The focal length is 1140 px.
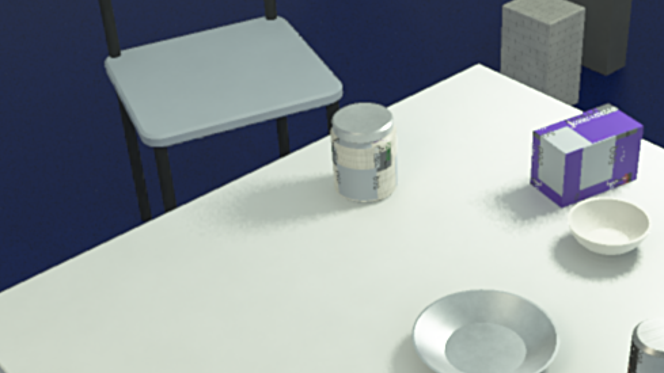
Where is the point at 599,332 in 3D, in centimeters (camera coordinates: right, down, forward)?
(28.6, 15.7, 123.0)

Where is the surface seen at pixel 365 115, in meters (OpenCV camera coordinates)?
(0.042, -0.088, 1.431)

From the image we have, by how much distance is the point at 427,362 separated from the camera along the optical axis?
46.11 inches

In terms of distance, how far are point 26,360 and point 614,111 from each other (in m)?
0.78

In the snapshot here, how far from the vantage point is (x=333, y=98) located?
7.858ft

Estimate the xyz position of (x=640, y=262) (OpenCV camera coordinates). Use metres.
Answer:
(0.354, 0.088, 1.325)

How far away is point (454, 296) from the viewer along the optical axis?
125.8cm

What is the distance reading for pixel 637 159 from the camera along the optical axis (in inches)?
56.84

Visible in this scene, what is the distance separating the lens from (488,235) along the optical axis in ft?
4.54

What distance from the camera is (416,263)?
4.421ft

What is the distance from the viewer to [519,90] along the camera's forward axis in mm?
1670

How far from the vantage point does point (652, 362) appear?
3.329ft

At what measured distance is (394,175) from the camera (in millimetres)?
1453

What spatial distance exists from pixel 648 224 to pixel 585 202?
7.8 centimetres
